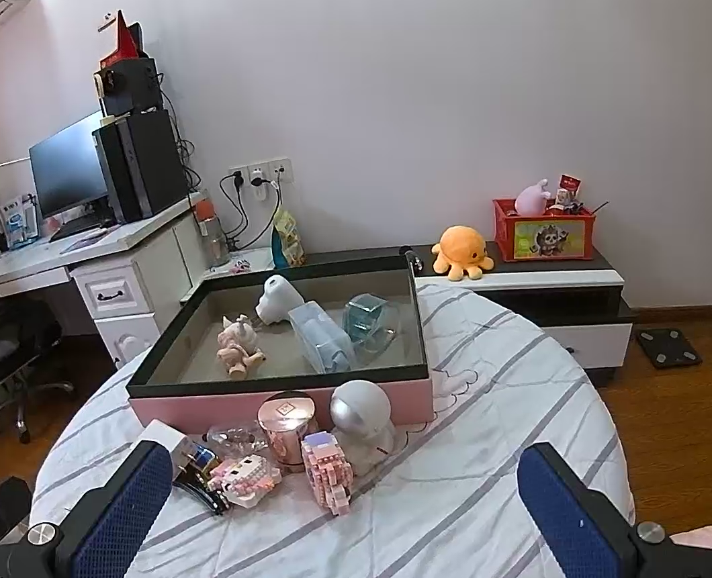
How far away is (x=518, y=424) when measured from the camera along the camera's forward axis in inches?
12.09

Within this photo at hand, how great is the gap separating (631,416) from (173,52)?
2090 millimetres

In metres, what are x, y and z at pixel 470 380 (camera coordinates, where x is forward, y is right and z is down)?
(0.366, 0.106, 0.083)

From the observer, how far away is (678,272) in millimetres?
1398

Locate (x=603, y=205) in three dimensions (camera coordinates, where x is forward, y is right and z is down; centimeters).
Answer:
(136.2, 94.3, -34.1)

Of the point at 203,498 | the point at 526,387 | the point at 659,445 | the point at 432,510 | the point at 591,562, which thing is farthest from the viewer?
the point at 659,445

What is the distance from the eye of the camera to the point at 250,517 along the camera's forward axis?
261 mm

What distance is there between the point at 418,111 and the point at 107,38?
44.99 inches

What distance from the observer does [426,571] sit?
0.678 feet

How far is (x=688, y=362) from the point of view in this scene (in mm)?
1212

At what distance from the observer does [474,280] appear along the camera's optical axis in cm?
121.2

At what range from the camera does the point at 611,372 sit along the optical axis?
122.9 centimetres

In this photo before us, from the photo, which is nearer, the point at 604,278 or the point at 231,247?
the point at 604,278

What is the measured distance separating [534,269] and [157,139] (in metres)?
1.345

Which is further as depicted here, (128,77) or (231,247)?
(231,247)

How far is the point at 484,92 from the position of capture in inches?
50.17

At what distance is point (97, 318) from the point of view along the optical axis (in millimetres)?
1229

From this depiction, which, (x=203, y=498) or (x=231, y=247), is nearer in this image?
(x=203, y=498)

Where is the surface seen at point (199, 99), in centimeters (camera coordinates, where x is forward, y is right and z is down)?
(139.2, -58.8, -74.0)

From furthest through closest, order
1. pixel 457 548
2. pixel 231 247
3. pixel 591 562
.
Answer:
pixel 231 247, pixel 457 548, pixel 591 562

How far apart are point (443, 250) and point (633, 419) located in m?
0.839

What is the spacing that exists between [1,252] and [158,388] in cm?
228.7

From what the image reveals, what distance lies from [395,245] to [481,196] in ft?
1.227
